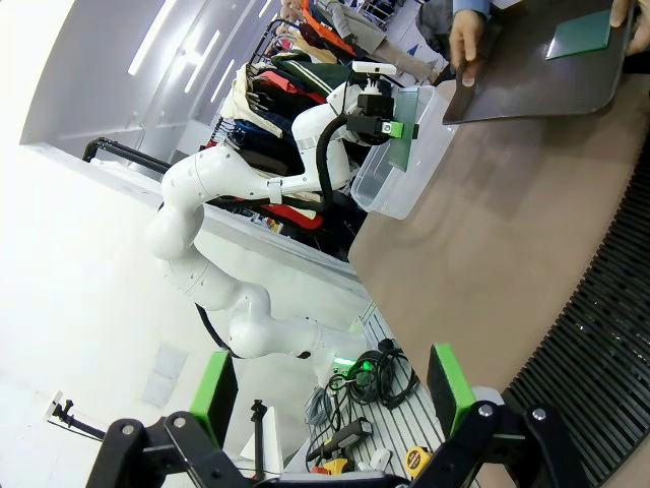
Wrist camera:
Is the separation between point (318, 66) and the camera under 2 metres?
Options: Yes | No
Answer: Yes
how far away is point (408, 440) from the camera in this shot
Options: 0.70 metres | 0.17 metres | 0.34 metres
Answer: 0.70 metres
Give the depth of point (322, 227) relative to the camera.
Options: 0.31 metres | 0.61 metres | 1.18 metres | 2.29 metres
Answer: 2.29 metres
